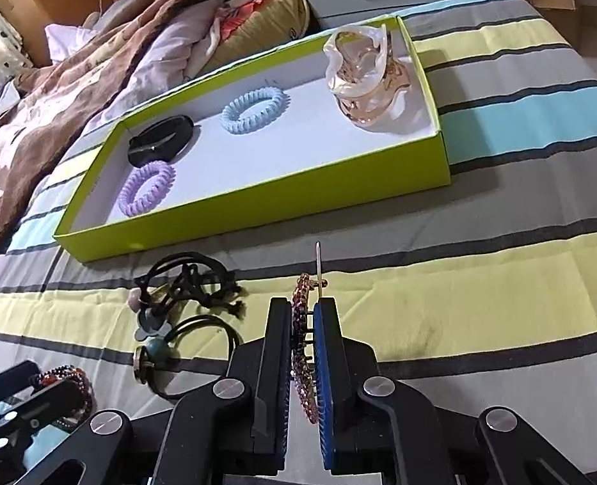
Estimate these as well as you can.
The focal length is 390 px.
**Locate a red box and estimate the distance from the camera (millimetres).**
not in this picture

